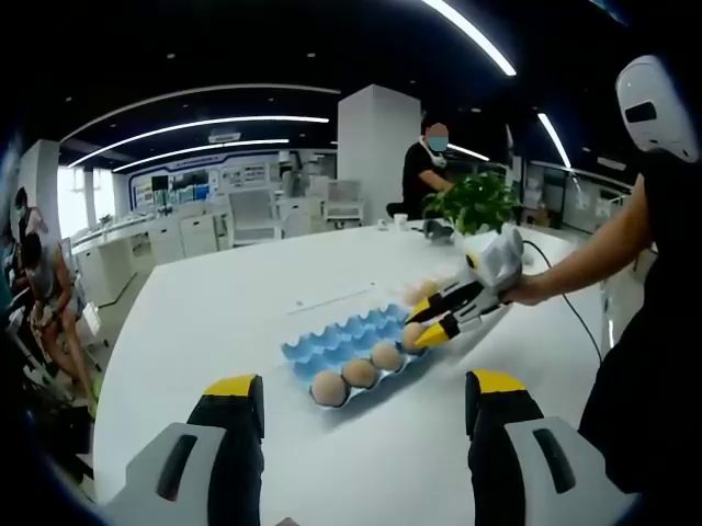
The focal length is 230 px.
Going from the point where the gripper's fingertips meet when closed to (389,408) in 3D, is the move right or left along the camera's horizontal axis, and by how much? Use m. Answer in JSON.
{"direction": "right", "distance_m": 0.044}

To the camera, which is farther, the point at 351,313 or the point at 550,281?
the point at 351,313

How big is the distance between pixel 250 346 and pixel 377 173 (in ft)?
11.09

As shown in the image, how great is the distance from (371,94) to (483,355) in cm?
374.8

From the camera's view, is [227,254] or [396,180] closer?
[227,254]

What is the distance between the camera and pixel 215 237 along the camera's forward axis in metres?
2.18

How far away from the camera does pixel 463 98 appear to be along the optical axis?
9.871ft

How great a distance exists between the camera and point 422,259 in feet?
2.66

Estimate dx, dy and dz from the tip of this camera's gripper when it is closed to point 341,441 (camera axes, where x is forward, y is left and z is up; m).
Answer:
(0.096, 0.018, -0.156)

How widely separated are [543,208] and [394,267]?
5.57 m

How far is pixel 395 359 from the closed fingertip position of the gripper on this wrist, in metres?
0.20

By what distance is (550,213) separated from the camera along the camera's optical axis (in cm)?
396.8

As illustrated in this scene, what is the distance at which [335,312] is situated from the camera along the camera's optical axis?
49.2 centimetres

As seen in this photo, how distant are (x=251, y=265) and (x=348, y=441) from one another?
0.66m

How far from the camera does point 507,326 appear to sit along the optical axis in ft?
1.38

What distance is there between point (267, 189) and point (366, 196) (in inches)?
79.78

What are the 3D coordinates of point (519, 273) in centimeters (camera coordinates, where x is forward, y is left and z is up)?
(26.2, -21.7, -0.9)

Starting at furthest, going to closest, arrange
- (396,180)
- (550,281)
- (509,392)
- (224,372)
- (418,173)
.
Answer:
(396,180), (418,173), (224,372), (550,281), (509,392)

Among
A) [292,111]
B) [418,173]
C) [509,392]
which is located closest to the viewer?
[509,392]

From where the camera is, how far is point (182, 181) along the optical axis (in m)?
4.00

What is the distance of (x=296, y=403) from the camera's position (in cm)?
27.1

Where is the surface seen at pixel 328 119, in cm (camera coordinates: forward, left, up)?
(483.1, 74.0, 358.3)

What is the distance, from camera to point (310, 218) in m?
2.69

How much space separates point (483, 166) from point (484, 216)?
499.9 centimetres

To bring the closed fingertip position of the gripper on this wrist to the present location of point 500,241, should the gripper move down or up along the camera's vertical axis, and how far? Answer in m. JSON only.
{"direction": "up", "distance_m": 0.082}

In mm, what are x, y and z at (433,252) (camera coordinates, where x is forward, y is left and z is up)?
(883, -294, 57)
